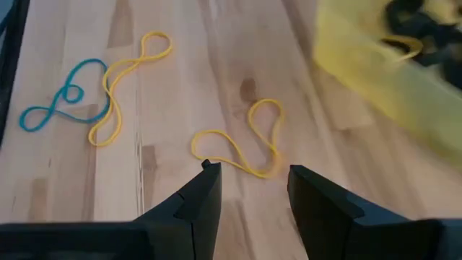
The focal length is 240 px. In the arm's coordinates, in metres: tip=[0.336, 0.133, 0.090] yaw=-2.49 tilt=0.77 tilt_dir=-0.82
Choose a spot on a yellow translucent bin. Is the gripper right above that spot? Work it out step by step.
Yellow translucent bin: pixel (401, 87)
Going straight down, the gripper lands at: (257, 198)
Error right in the image ≈ 0.116 m
Error up in the image ≈ 0.080 m
Image right, in the arm's axes = (cos(yaw), sin(yaw)) = (cos(-2.49), sin(-2.49)) = (-0.795, -0.606)
Image up, in the arm's axes = (-sin(yaw), cos(yaw)) = (0.606, -0.795)
Move = error right × image right + error up × image up = 0.116 × (-0.795, -0.606) + 0.080 × (0.606, -0.795) = (-0.044, -0.134) m
Goal = tip + move = (0.336, 0.133) + (-0.044, -0.134) = (0.292, -0.001) m
Distance to move = √((-0.044)² + (-0.134)²) = 0.141 m
Lined up (within 0.02 m)? 0.141 ≥ 0.02, so no
